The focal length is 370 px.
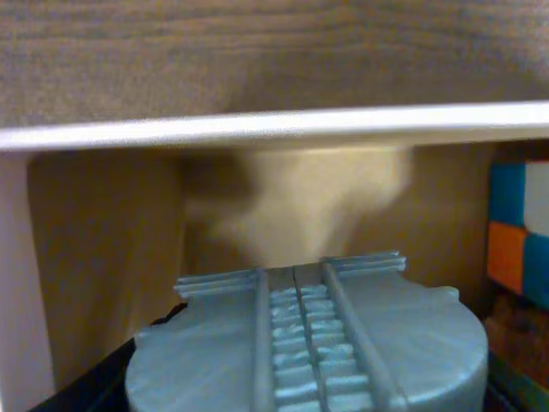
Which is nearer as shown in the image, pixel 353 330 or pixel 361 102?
pixel 353 330

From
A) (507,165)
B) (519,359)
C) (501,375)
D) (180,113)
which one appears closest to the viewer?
(501,375)

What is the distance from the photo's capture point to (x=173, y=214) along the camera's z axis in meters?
0.160

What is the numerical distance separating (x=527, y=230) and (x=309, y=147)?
0.087 m

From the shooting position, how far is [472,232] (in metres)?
0.154

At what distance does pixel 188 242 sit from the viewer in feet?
0.540

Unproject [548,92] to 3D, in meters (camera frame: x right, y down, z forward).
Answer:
(0.116, -0.048, 0.147)

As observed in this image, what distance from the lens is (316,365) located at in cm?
6.7

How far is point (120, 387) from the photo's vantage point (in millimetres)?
67

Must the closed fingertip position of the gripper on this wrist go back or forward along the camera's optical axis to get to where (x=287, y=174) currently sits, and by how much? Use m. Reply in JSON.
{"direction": "forward", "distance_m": 0.063}

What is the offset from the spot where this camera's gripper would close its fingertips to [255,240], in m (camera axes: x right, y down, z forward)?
(-0.015, -0.019, 0.067)

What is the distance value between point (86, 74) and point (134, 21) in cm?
3.0

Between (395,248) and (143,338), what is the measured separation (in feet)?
0.370

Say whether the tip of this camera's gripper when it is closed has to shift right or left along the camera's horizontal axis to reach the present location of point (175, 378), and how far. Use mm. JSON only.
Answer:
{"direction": "left", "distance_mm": 24}

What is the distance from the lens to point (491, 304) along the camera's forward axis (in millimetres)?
156

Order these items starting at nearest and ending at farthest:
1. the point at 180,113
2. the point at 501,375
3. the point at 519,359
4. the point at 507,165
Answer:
the point at 501,375 → the point at 519,359 → the point at 507,165 → the point at 180,113

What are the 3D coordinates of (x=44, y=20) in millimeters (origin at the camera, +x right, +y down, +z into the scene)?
(-94, -77, 160)

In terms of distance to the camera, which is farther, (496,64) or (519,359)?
(496,64)

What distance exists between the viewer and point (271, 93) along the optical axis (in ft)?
0.512

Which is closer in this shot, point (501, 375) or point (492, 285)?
point (501, 375)

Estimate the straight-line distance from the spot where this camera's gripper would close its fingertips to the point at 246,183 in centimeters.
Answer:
8.0

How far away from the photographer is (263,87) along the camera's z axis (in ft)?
0.512

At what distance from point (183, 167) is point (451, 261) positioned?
12.2 cm

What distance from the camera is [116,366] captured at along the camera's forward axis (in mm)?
71

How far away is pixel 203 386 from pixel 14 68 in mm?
164

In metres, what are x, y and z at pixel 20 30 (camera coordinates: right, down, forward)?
(-0.105, -0.073, 0.161)
